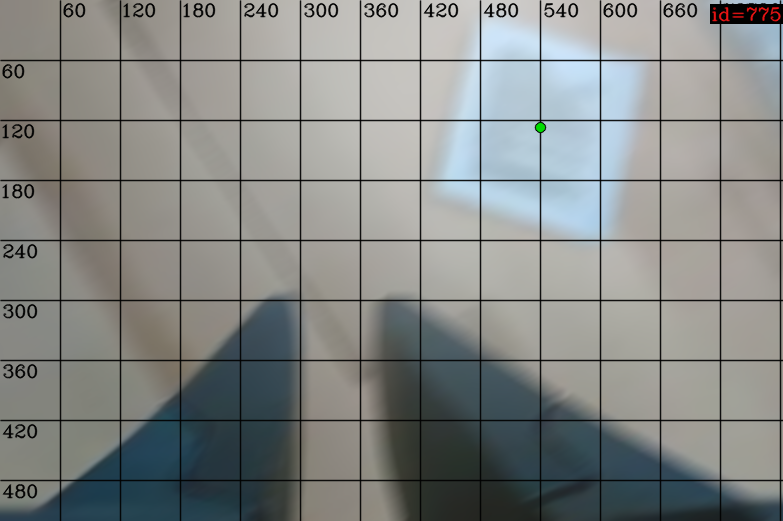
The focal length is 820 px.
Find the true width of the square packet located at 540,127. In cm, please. 5.2 cm.
